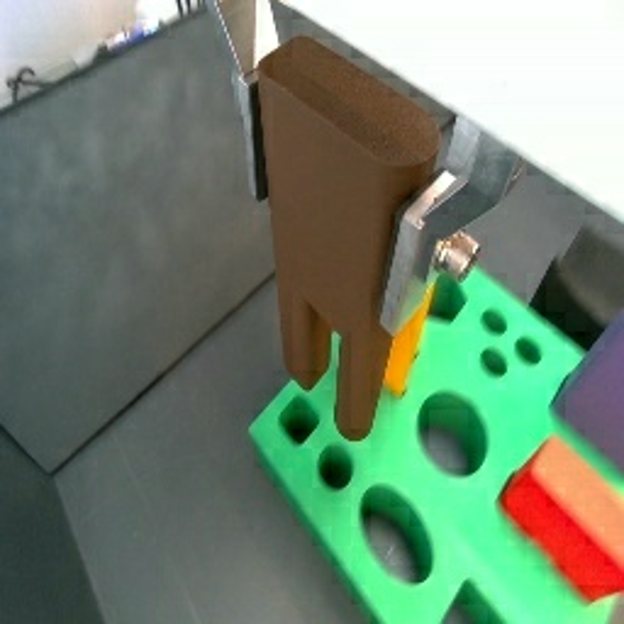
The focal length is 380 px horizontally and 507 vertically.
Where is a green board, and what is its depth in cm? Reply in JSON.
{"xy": [486, 376], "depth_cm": 30.6}
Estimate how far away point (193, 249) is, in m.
0.384
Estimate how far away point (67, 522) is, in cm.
31.6
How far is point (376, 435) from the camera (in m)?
0.289
